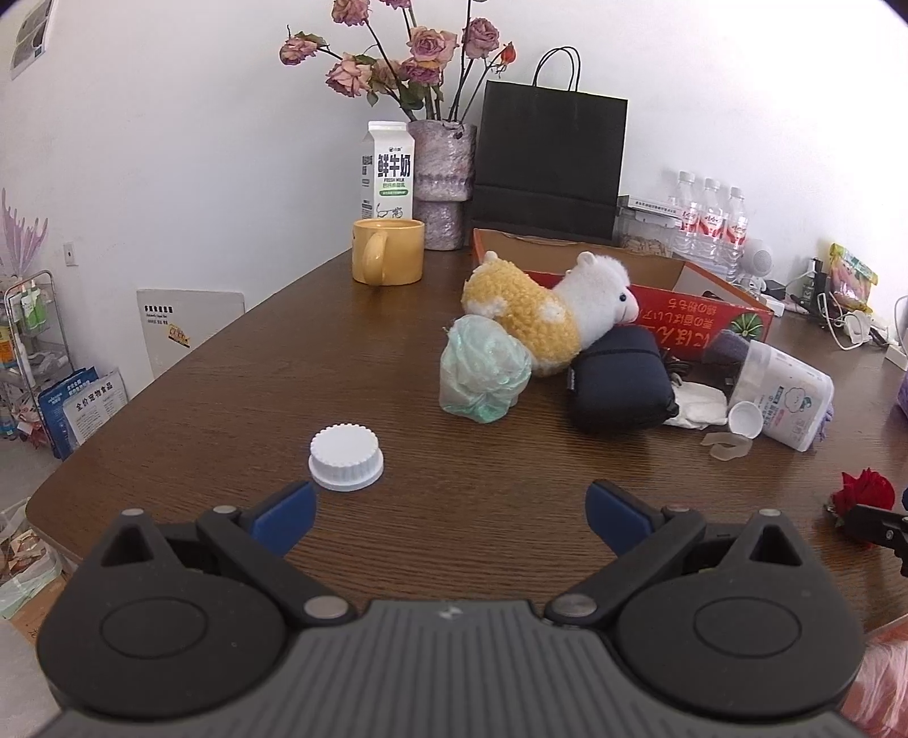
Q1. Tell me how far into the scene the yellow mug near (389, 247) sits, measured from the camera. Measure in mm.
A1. 504

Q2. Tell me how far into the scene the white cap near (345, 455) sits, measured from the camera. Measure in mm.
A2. 212

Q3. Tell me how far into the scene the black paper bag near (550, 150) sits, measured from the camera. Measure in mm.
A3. 642

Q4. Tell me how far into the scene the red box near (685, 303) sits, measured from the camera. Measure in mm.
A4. 362

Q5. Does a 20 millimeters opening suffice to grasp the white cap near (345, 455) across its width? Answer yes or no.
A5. no

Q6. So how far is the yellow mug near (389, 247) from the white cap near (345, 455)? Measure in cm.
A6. 35.6

